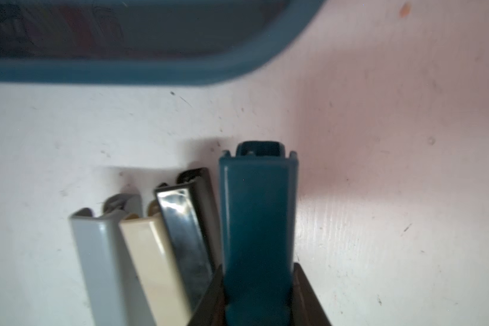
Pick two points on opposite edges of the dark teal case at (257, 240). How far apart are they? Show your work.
True span ≈ 2.6 cm
Endpoints: (221, 240), (294, 240)
Apparent span = 294 − 221 = 73 px
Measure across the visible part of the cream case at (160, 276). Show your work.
True span ≈ 2.7 cm
Endpoints: (140, 283), (178, 270)
Apparent span = √((178 − 140)² + (283 − 270)²) = 40 px
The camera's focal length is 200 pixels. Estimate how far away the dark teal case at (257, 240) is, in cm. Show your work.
Depth = focal length × true span / apparent span = 200 × 2.6 / 73 = 7.1 cm
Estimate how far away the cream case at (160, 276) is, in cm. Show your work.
Depth = focal length × true span / apparent span = 200 × 2.7 / 40 = 13.5 cm
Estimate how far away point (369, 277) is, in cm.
15.2
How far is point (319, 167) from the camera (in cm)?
13.9
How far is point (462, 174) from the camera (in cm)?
13.3
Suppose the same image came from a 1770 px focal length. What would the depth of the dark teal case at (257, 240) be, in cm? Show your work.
Depth = focal length × true span / apparent span = 1770 × 2.6 / 73 = 63.0 cm
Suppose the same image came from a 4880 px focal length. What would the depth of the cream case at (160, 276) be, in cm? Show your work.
Depth = focal length × true span / apparent span = 4880 × 2.7 / 40 = 329.4 cm
